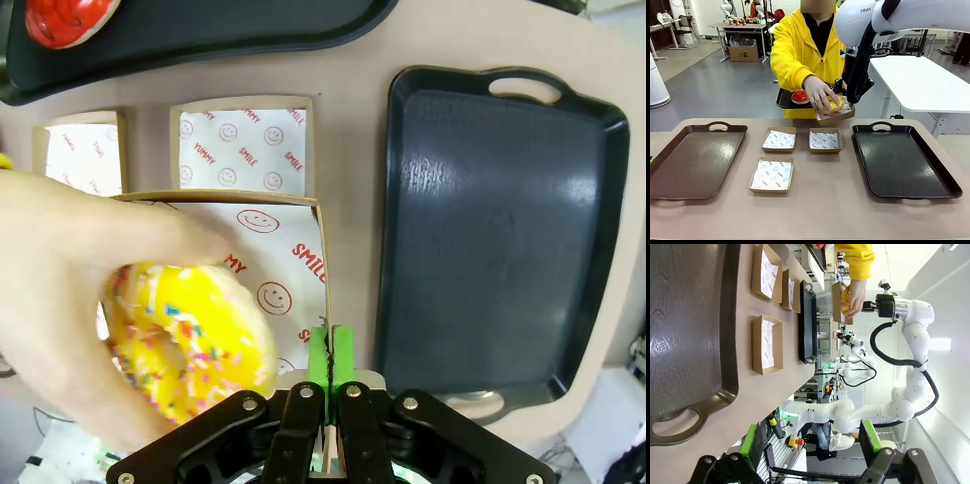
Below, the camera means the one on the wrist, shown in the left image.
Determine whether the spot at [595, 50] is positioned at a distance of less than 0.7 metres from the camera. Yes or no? Yes.
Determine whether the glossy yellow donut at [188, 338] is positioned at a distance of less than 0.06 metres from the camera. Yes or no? No.
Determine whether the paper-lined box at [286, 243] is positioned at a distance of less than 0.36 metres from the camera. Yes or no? Yes.
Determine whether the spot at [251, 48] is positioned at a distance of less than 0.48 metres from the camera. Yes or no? Yes.
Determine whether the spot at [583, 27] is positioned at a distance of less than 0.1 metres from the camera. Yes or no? No.
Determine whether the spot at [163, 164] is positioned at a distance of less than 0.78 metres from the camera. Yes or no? Yes.
